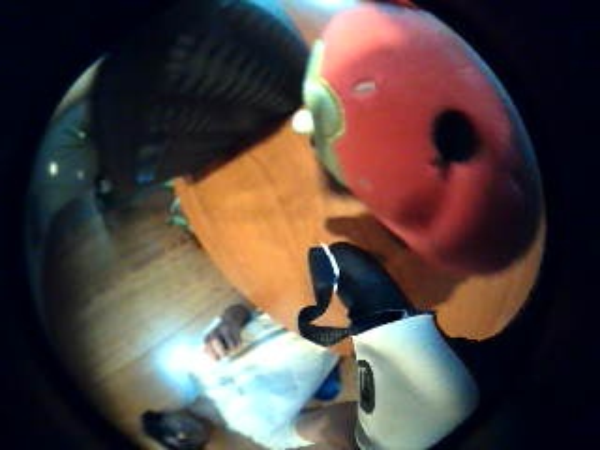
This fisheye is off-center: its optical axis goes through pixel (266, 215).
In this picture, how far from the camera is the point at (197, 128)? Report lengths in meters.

0.073 m

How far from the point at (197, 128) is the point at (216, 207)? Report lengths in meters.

0.158 m

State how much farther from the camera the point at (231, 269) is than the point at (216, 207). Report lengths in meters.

0.044 m

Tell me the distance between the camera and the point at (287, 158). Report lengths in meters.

0.124 m

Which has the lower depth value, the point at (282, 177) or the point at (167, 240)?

the point at (282, 177)

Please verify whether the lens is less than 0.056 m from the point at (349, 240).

no

